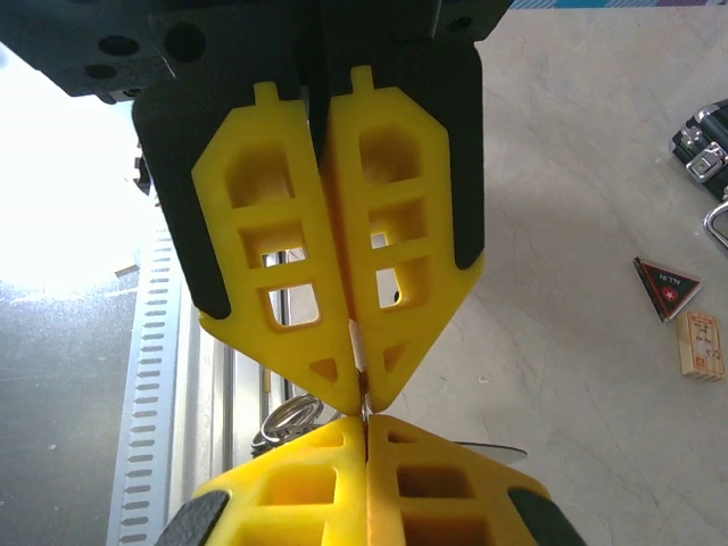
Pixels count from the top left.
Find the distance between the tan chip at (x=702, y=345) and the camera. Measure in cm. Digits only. 39.8
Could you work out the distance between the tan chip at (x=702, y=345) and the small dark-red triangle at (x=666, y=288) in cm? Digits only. 6.0
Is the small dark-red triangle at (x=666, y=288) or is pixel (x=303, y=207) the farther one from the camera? small dark-red triangle at (x=666, y=288)
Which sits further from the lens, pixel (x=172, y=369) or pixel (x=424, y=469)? pixel (x=172, y=369)
